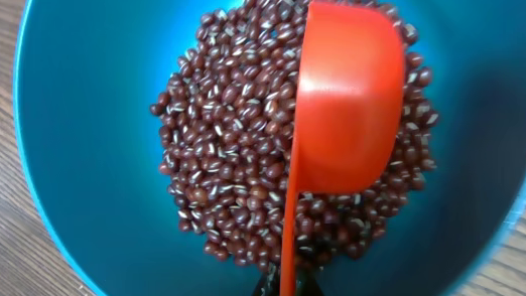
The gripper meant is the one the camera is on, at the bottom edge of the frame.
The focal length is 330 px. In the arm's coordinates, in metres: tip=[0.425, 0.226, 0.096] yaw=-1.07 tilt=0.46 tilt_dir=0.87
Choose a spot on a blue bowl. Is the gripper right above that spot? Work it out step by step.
Blue bowl: at (69, 243)
Where the gripper would land: (314, 253)
Offset right in the image ≈ -0.079 m
Offset up in the image ≈ 0.009 m
Image right, in the arm's axes = (cos(yaw), sin(yaw)) = (cos(-1.07), sin(-1.07)) = (0.480, -0.877)
Image up, in the arm's axes = (-sin(yaw), cos(yaw)) = (0.877, 0.480)
Move = offset right × image right + offset up × image up = -0.079 × (0.480, -0.877) + 0.009 × (0.877, 0.480) = (-0.030, 0.074) m
Target = tip + move = (0.425, 0.226) + (-0.030, 0.074) = (0.395, 0.300) m
Length of the move = √((-0.030)² + 0.074²) = 0.080 m
Lined up (within 0.02 m)? 0.080 ≥ 0.02, so no
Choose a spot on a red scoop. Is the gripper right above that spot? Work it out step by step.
Red scoop: at (345, 102)
Where the gripper would land: (314, 253)
Offset right in the image ≈ 0.014 m
Offset up in the image ≈ 0.052 m
Image right, in the arm's axes = (cos(yaw), sin(yaw)) = (cos(-1.07), sin(-1.07)) = (0.480, -0.877)
Image up, in the arm's axes = (-sin(yaw), cos(yaw)) = (0.877, 0.480)
Move = offset right × image right + offset up × image up = 0.014 × (0.480, -0.877) + 0.052 × (0.877, 0.480) = (0.052, 0.013) m
Target = tip + move = (0.425, 0.226) + (0.052, 0.013) = (0.477, 0.239) m
Length of the move = √(0.052² + 0.013²) = 0.054 m
Lined up (within 0.02 m)? 0.054 ≥ 0.02, so no
